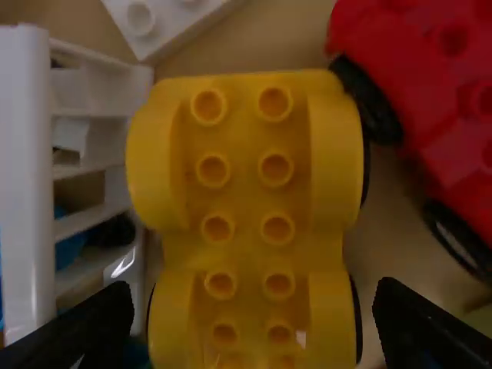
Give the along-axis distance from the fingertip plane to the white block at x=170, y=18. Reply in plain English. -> The forward offset of the white block at x=170, y=18 from the gripper's fingertips along the gripper's pointing direction is 3.6 centimetres.
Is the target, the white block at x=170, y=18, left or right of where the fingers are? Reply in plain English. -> To line up with the white block at x=170, y=18, the gripper must shift left.
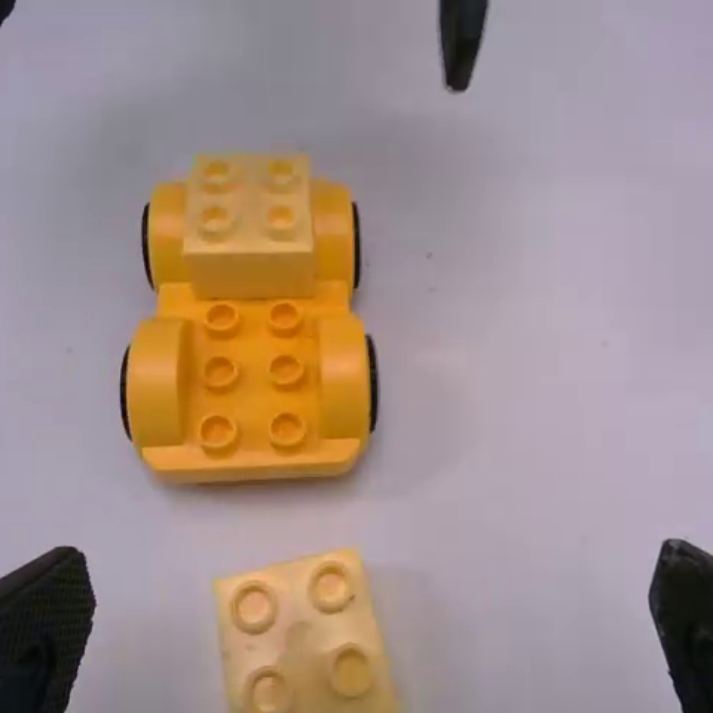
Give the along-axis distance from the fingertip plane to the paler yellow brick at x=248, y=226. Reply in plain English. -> The forward offset of the paler yellow brick at x=248, y=226 from the gripper's fingertips along the gripper's pointing direction is 7.6 centimetres.
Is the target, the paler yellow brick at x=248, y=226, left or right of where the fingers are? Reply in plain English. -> To line up with the paler yellow brick at x=248, y=226, the gripper must shift left.
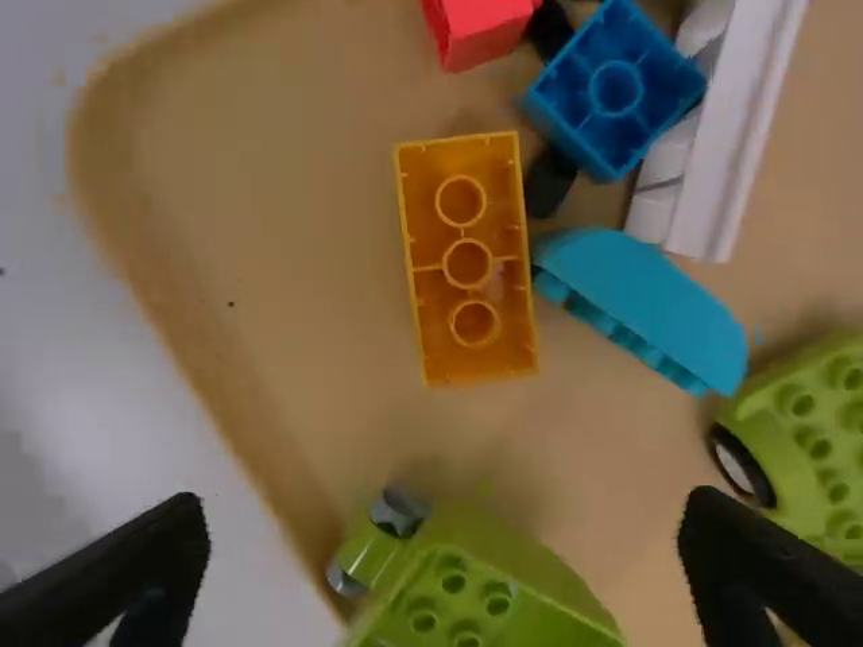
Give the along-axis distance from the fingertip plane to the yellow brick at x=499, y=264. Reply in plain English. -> The forward offset of the yellow brick at x=499, y=264 from the gripper's fingertips along the gripper's pointing direction is 7.1 centimetres.
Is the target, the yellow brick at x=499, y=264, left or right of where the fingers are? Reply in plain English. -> To line up with the yellow brick at x=499, y=264, the gripper must shift right.
